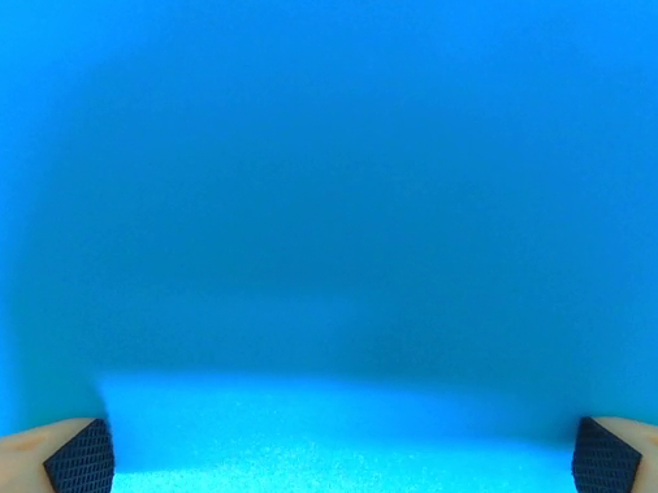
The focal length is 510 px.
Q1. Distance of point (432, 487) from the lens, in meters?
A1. 0.095 m

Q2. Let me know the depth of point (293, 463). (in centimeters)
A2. 9.4 cm

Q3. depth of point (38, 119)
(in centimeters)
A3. 7.7 cm

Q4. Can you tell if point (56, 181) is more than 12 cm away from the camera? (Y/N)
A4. N

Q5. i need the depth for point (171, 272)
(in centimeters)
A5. 8.4 cm

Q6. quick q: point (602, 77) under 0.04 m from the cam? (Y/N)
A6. N

